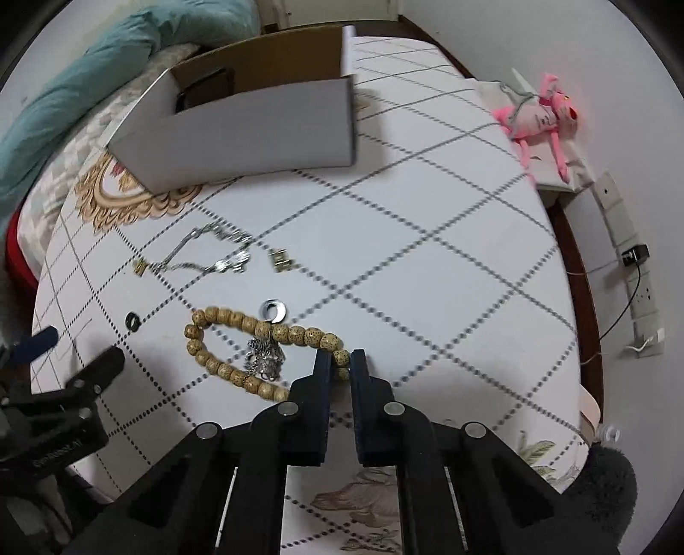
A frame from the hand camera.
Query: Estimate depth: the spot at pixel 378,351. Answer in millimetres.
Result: Close to 131 mm.
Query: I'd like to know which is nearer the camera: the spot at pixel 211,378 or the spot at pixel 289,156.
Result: The spot at pixel 211,378.
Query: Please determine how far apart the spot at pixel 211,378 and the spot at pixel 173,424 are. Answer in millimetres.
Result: I get 45 mm.
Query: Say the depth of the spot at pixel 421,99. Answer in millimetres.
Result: Approximately 191 mm.
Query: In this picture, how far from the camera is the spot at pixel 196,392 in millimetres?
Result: It's about 130 mm away.
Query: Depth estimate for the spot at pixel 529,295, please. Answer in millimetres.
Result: 133 mm from the camera.
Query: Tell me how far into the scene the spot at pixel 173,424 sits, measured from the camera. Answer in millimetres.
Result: 124 mm or so.
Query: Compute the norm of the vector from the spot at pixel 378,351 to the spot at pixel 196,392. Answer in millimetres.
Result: roughly 108 mm
